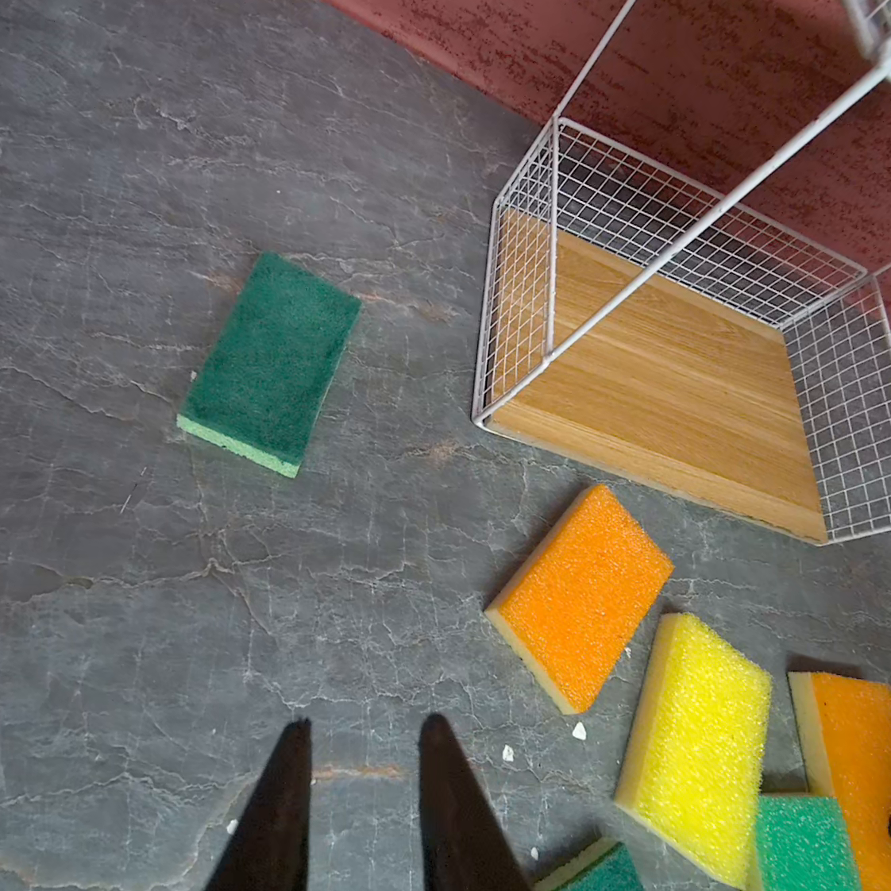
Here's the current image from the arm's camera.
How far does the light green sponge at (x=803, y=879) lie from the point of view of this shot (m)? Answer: ~0.296m
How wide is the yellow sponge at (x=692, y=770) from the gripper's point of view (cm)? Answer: ~8.0cm
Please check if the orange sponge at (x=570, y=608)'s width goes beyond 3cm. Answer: yep
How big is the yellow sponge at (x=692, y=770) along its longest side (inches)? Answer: ~4.5in
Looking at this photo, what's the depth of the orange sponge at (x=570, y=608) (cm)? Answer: ~30.8cm
